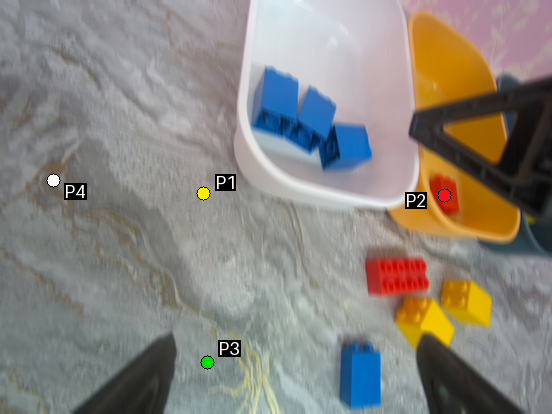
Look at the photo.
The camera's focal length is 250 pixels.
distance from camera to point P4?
It's about 0.173 meters away.

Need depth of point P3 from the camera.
Looks like 0.182 meters.

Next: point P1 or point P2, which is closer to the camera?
point P1

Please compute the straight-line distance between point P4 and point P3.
approx 0.152 meters

